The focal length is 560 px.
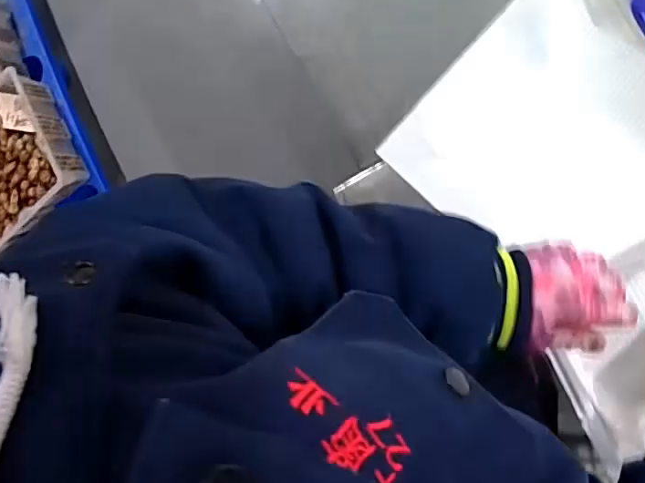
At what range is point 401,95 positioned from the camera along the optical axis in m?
0.553

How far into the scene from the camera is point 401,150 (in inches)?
21.94

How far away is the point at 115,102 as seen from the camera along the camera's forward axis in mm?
1495

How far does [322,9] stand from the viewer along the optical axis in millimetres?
554

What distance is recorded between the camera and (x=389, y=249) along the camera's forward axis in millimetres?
364

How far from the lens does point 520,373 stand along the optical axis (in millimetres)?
548
